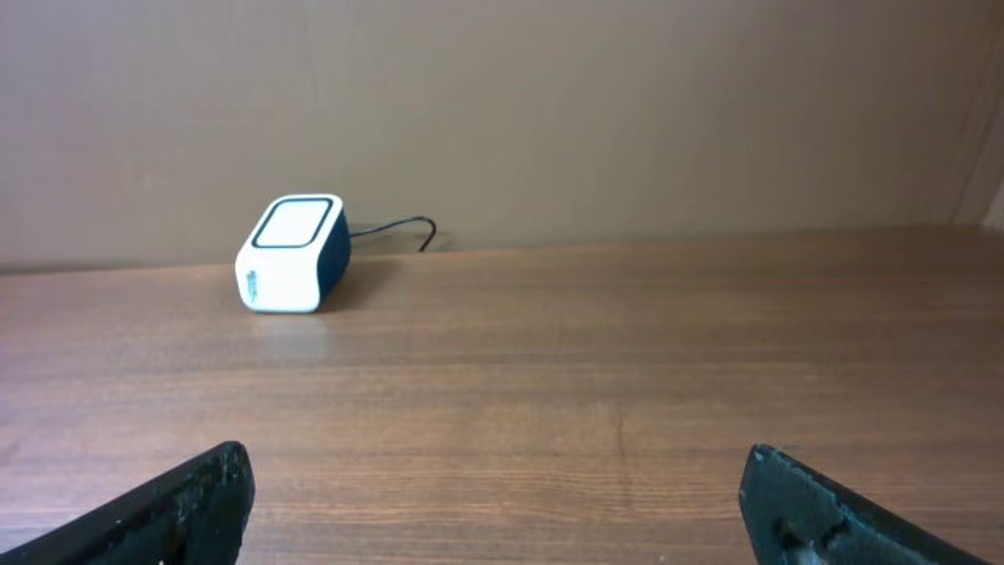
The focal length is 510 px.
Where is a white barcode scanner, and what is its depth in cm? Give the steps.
Location: (294, 253)
Edge pixels: (239, 254), (349, 254)
Span in pixels = 349 - 239 = 110 px
Physical span ~ 11.0 cm
Depth = focal length * physical span / span in pixels = 510 * 11.0 / 110 = 51.0 cm
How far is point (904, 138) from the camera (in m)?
0.561
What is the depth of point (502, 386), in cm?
39.3
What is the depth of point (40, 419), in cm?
39.8
